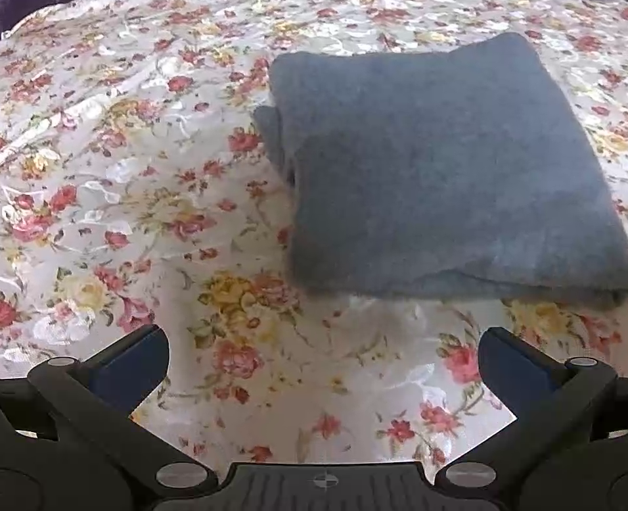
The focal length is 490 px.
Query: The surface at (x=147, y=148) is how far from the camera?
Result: Roughly 36.3 cm.
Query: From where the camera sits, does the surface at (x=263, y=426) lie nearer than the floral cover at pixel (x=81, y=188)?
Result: Yes.
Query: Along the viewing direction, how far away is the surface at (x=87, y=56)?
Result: Roughly 46.8 cm.
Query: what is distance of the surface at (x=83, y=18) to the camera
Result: Roughly 58.1 cm.
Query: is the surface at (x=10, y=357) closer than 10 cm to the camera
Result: No.
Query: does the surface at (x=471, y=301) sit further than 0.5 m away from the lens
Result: No.
